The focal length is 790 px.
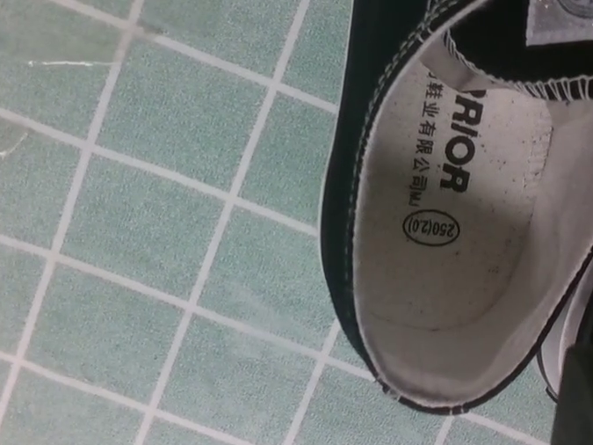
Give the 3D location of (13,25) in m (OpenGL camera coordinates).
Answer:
(-0.091, 0.064, -0.261)

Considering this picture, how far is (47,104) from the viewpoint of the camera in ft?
0.869

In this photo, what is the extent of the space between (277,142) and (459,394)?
0.365ft

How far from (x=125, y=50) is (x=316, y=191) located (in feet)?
0.253

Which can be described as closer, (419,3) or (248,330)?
(419,3)

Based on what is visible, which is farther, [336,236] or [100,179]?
[100,179]

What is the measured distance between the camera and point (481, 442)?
0.906 ft

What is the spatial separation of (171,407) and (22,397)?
5.3cm

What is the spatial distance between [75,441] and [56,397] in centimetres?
1.7

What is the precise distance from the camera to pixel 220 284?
27.3 cm

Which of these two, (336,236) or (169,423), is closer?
(336,236)

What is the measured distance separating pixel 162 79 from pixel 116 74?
0.59 inches

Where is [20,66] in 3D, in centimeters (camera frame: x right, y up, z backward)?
(-9.0, 5.1, -26.3)

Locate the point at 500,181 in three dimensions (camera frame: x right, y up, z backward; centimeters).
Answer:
(6.1, 1.2, -23.6)

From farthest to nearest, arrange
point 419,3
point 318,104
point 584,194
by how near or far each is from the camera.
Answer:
point 318,104 > point 584,194 > point 419,3

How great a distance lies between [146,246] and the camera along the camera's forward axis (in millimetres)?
272

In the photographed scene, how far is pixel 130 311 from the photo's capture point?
0.277 metres

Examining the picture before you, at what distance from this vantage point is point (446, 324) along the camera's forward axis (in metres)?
0.240

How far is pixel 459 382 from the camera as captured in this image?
0.188 metres

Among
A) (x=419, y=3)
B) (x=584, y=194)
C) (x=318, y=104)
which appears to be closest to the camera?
(x=419, y=3)

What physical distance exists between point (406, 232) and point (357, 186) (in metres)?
0.053

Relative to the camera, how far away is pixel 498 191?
0.237 metres

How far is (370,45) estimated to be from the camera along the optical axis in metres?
0.194
